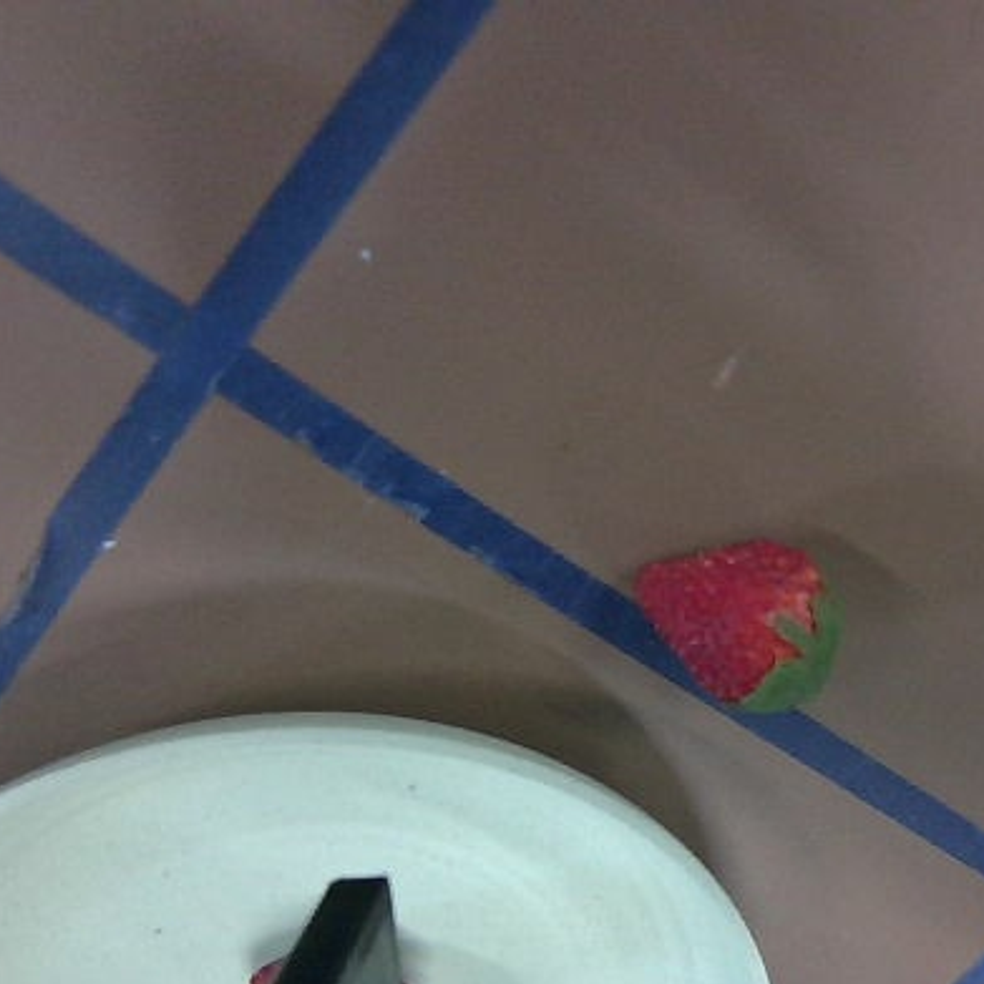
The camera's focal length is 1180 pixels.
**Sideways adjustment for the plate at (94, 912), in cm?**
12.3cm left or so.

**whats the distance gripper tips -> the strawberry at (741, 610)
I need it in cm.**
Around 5.9cm, I'd say.

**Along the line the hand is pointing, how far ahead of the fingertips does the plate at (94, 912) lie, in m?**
0.059m ahead.

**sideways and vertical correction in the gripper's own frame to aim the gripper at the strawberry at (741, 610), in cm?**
Shift 0.1cm right and 2.7cm up.

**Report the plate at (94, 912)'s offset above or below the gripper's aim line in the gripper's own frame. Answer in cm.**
Move 3.5cm down.

